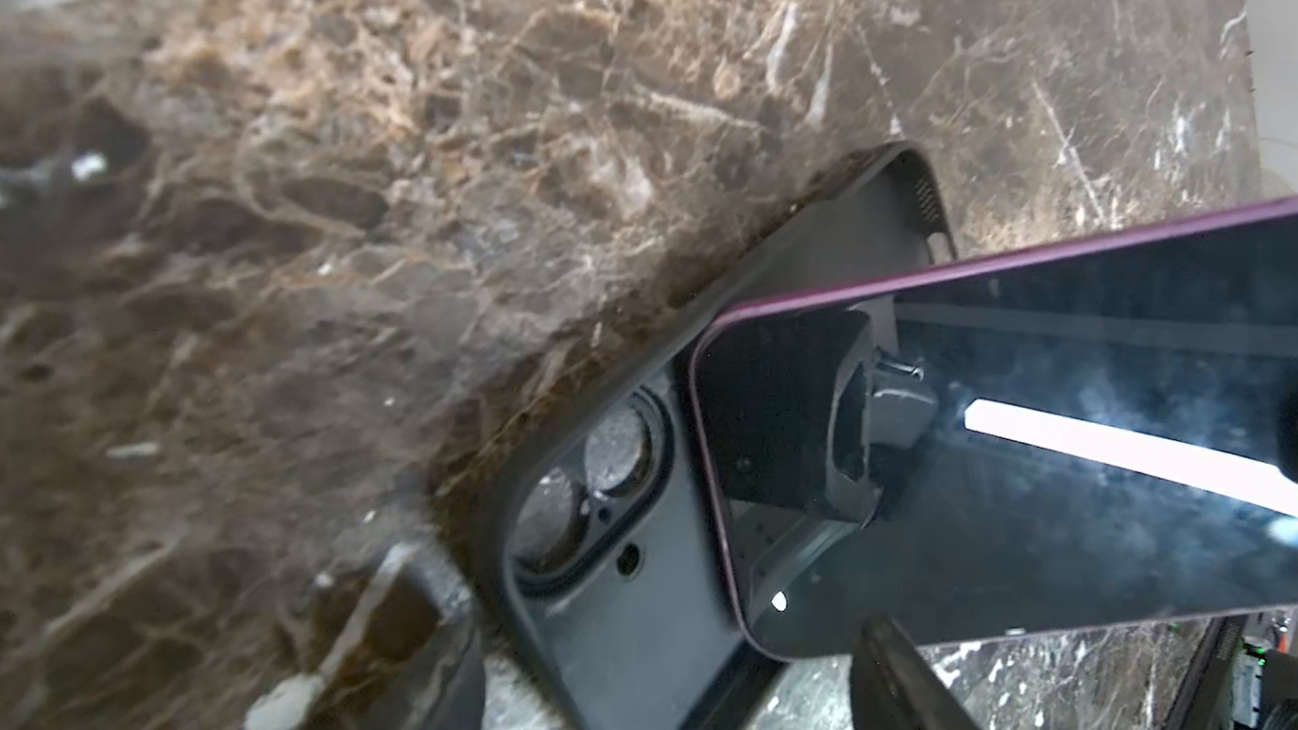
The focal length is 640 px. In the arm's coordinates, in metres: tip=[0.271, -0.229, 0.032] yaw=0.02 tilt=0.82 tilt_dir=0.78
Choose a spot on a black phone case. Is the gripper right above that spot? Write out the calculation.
Black phone case: pixel (630, 642)
Going straight down, the gripper lands at: (577, 609)
Error right in the image ≈ 0.012 m
Error up in the image ≈ -0.009 m
Image right, in the arm's axes = (cos(yaw), sin(yaw)) = (cos(0.02), sin(0.02)) = (1.000, 0.020)
Image up, in the arm's axes = (-sin(yaw), cos(yaw)) = (-0.020, 1.000)
Move = error right · image right + error up · image up = 0.012 · (1.000, 0.020) + (-0.009) · (-0.020, 1.000) = (0.012, -0.009) m
Goal = tip + move = (0.271, -0.229) + (0.012, -0.009) = (0.283, -0.238) m
Distance to move = √(0.012² + (-0.009)²) = 0.015 m
Lined up (within 0.02 m)? 0.015 < 0.02, so yes
